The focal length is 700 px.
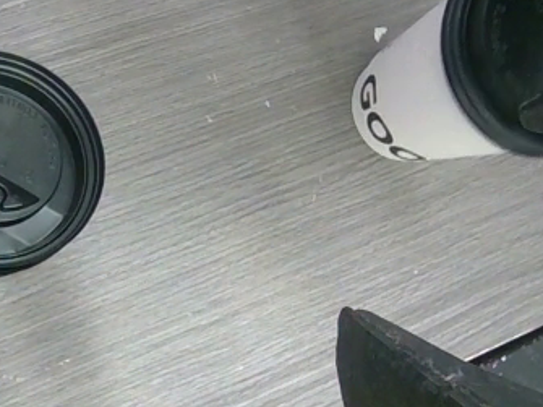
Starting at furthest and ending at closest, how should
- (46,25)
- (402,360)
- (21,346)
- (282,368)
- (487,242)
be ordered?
(487,242) → (282,368) → (46,25) → (21,346) → (402,360)

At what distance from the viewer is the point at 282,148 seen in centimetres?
38.9

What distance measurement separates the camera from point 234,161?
0.377m

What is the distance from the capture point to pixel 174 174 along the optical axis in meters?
0.363

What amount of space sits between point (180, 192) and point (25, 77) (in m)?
0.105

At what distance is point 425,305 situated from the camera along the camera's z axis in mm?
412

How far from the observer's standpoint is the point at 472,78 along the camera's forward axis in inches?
12.00

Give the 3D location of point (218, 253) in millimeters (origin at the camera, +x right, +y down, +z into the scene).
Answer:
(-29, 26, 367)

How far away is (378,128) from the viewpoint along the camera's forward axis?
0.390m

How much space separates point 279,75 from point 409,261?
4.98 inches

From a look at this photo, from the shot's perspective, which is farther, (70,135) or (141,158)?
(141,158)

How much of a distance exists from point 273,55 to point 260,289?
0.419 feet

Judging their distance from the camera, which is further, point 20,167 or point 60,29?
point 60,29

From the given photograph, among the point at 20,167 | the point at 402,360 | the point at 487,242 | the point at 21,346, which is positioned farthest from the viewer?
the point at 487,242

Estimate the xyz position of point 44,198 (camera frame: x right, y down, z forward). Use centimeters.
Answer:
(-9.8, -0.2, 29.0)

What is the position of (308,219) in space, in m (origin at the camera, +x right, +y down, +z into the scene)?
(0.018, 0.009, 0.390)

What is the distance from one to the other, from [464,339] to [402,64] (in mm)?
165

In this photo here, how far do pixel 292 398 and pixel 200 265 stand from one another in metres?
0.086

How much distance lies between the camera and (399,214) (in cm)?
41.2

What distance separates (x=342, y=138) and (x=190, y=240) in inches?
4.17

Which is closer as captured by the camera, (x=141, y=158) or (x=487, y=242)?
(x=141, y=158)

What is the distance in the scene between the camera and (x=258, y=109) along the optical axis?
1.269ft

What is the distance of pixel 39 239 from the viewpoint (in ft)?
0.938
